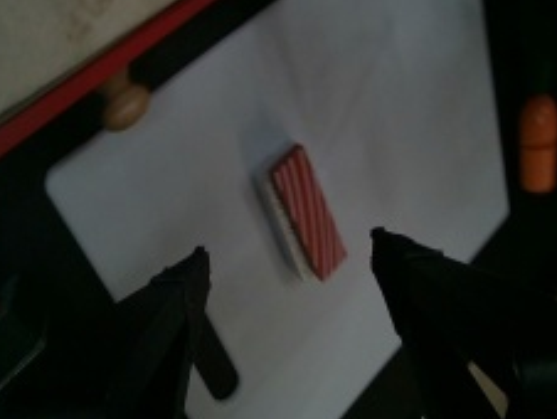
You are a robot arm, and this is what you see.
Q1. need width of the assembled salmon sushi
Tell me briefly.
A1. About 3.6 centimetres across.

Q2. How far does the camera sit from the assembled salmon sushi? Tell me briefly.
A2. Close to 27.5 centimetres.

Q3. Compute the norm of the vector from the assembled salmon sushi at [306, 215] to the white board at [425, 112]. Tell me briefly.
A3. Around 15.1 centimetres.

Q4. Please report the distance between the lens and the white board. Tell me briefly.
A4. Depth: 34.8 centimetres.

